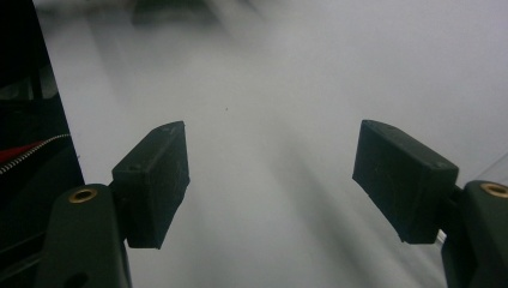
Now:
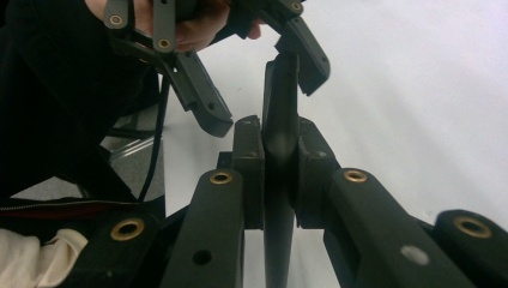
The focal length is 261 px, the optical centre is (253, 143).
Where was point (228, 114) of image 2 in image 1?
moved
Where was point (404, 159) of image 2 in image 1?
out of view
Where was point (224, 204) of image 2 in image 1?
on the gripper
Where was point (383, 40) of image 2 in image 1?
out of view
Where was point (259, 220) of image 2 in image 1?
on the gripper
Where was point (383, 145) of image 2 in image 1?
out of view
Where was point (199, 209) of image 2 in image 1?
on the gripper
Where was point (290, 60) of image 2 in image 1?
moved
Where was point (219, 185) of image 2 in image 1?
on the gripper
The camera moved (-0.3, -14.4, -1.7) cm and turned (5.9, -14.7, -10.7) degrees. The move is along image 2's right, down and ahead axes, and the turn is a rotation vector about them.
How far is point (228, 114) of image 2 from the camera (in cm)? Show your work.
Match in image 1: it moved, so can't triangulate
Estimated depth ≈ 12.0 cm
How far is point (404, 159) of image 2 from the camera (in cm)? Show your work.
Match in image 1: out of view, so can't triangulate
Estimated depth ≈ 24.7 cm
